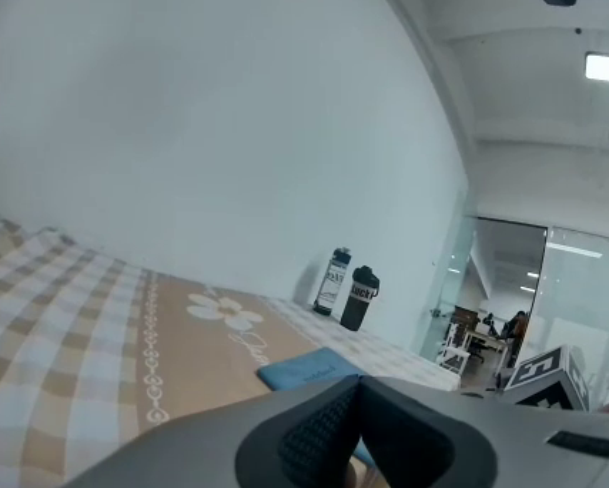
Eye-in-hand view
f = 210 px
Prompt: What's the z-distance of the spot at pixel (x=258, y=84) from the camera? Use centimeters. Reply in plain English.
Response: The spot at pixel (x=258, y=84) is at a depth of 62.7cm.

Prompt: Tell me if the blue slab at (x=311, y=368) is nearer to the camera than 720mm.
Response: yes

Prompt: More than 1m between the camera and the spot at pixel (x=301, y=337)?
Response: no

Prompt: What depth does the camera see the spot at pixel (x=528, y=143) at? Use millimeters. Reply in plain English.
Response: The camera is separated from the spot at pixel (x=528, y=143) by 1813mm.

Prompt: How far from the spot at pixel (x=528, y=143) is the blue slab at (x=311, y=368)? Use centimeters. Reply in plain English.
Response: Taking depth into account, the blue slab at (x=311, y=368) and the spot at pixel (x=528, y=143) are 370.6cm apart.

